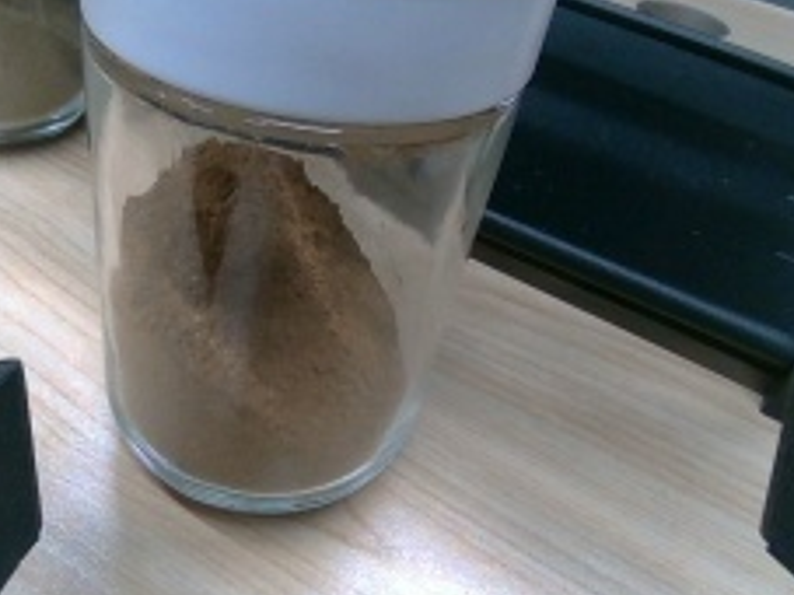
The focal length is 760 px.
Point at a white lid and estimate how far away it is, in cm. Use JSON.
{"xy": [313, 15], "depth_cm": 7.4}
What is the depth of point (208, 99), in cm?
8.2
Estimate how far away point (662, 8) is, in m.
0.41
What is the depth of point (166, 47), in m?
0.08
